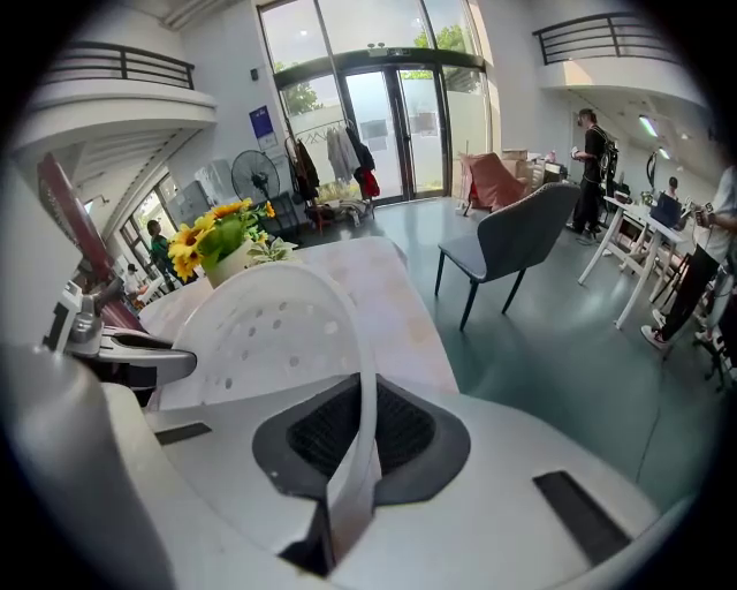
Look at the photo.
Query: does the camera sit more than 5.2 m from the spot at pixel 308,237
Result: no
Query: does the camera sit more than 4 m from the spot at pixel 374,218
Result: no
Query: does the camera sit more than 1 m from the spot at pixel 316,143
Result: yes
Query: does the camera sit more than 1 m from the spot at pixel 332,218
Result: yes
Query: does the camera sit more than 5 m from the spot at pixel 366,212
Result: no
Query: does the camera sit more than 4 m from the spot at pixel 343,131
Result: no
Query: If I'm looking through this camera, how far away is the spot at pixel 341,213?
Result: 2.60 m
